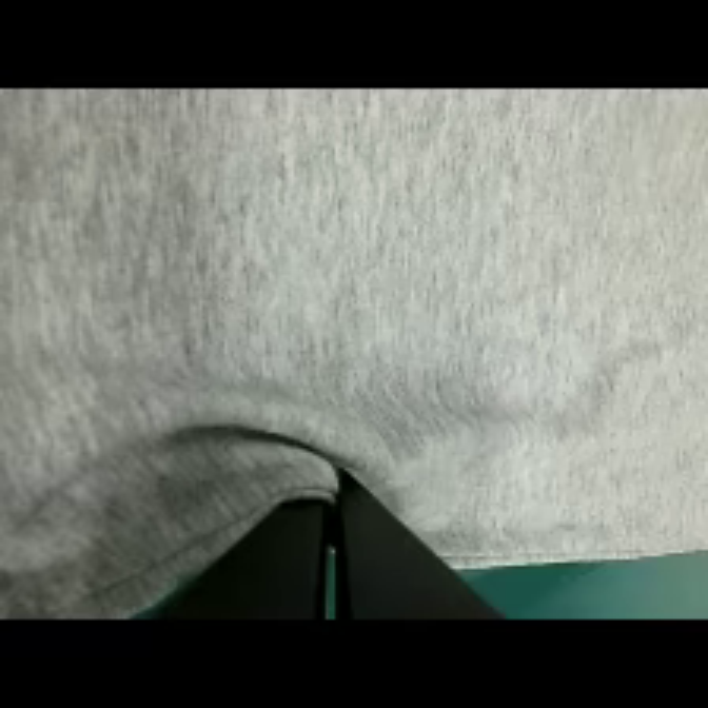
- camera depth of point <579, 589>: 22 centimetres
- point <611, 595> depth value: 23 centimetres
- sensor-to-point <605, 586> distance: 22 centimetres
